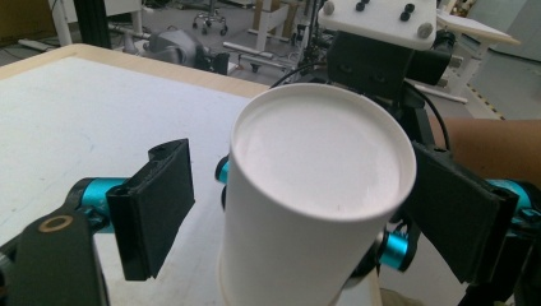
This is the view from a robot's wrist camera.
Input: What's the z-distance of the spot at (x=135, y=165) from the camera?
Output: About 29.7 cm from the camera.
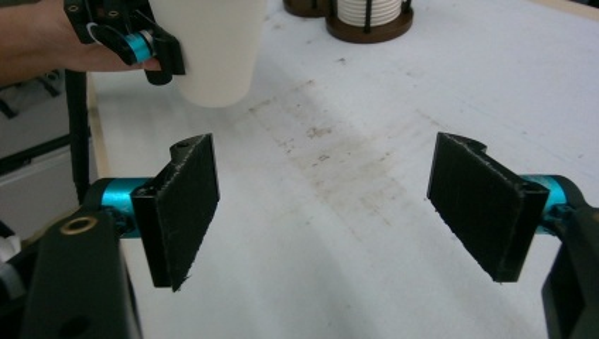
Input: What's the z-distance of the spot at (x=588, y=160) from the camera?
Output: About 21.7 cm from the camera.
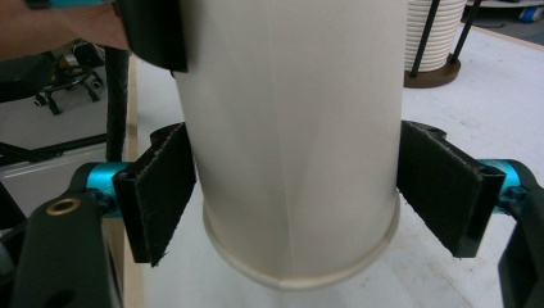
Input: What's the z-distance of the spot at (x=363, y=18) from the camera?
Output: About 6.0 cm from the camera.
